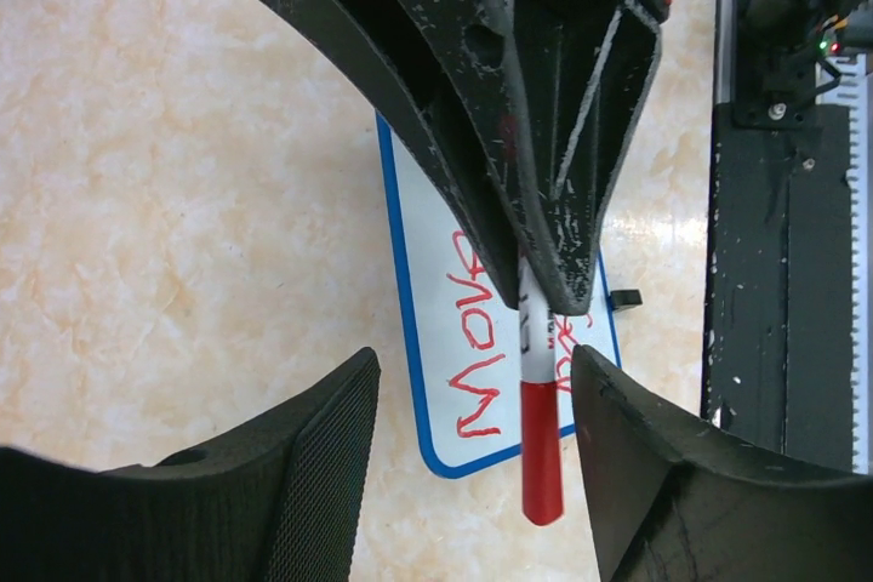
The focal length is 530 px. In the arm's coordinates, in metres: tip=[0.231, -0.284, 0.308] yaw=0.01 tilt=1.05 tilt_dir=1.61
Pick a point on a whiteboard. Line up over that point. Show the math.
Whiteboard: pixel (461, 330)
Spot straight below the gripper: (492, 373)
Offset right in the picture ~ -0.017 m
Offset up in the picture ~ 0.023 m
Picture right, in the arm's axes = (cos(yaw), sin(yaw)) = (cos(0.01), sin(0.01)) = (1.000, 0.010)
Picture up, in the arm's axes = (-sin(yaw), cos(yaw)) = (-0.010, 1.000)
Move = offset right * picture right + offset up * picture up = -0.017 * (1.000, 0.010) + 0.023 * (-0.010, 1.000) = (-0.017, 0.023) m
New position = tip + move = (0.231, -0.284) + (-0.017, 0.023) = (0.214, -0.261) m
Length of the move = sqrt((-0.017)**2 + 0.023**2) = 0.029 m
Already lined up (within 0.02 m)? 0.029 >= 0.02, so no
